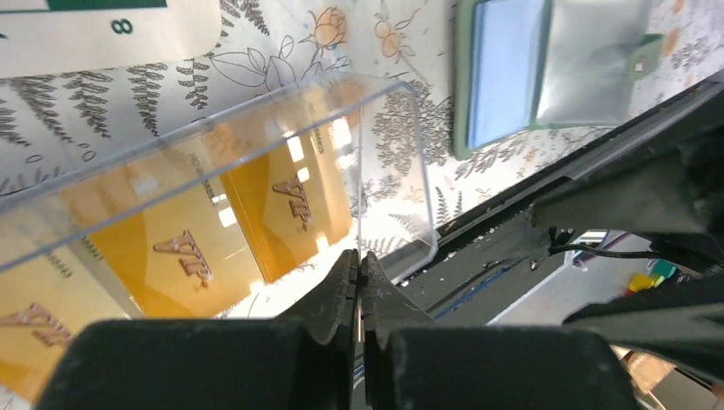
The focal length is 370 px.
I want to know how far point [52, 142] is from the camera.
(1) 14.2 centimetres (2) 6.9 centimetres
1
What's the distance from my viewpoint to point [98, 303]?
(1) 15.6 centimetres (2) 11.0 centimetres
1
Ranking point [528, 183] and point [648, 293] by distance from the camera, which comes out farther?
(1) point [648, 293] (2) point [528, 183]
2
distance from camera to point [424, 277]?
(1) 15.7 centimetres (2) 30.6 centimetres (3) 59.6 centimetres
2
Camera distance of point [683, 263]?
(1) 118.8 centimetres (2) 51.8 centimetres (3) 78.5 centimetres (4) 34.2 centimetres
4
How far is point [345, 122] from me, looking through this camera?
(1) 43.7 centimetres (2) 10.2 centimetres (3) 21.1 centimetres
3
